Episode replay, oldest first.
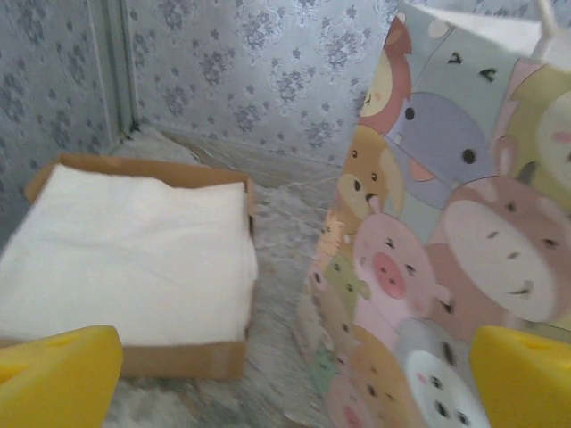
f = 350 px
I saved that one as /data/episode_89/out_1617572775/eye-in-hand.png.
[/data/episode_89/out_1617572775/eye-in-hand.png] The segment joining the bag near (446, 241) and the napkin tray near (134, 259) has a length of 0.26 m.
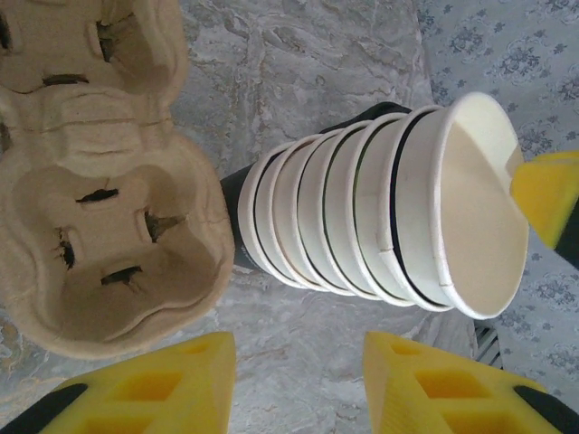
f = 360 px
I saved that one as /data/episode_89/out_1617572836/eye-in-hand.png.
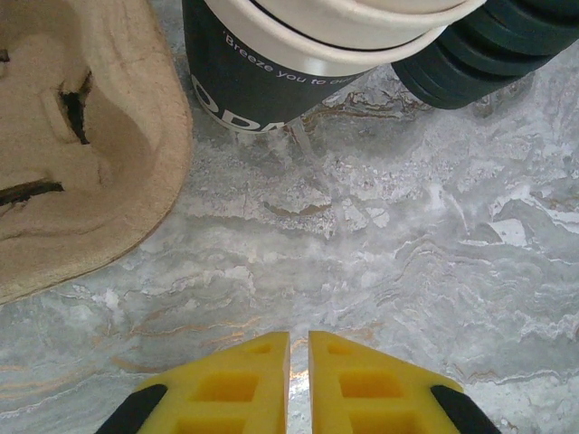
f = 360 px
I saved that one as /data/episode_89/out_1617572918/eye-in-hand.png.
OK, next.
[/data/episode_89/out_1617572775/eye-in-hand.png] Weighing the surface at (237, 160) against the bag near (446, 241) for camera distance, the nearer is the bag near (446, 241).
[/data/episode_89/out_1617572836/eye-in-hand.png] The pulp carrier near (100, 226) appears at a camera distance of 0.20 m.
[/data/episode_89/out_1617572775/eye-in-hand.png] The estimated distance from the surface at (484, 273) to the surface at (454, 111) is 0.06 m.
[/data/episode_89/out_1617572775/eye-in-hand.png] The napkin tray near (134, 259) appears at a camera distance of 0.31 m.
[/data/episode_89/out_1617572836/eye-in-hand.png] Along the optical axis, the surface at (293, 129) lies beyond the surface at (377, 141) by 0.21 m.
